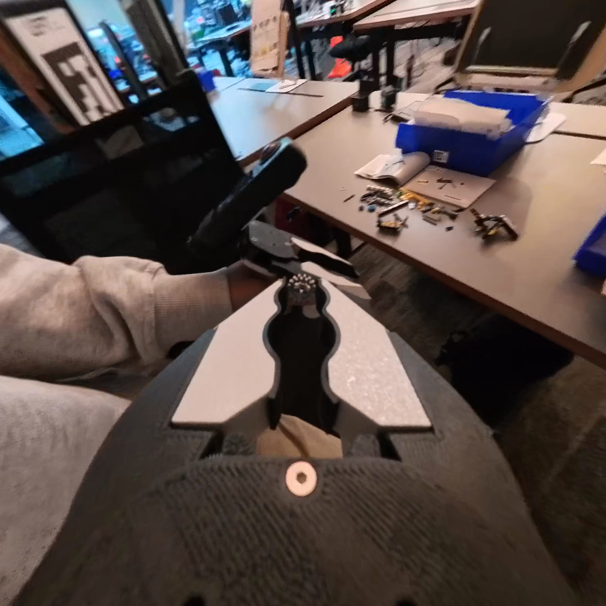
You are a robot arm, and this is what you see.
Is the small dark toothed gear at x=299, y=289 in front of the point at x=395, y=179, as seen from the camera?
yep

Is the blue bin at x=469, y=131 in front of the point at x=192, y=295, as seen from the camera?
nope

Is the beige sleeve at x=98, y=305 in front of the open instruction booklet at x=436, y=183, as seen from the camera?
yep

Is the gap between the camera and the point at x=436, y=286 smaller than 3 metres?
yep

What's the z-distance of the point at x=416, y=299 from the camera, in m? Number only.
1.297

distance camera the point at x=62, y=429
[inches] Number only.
7.5

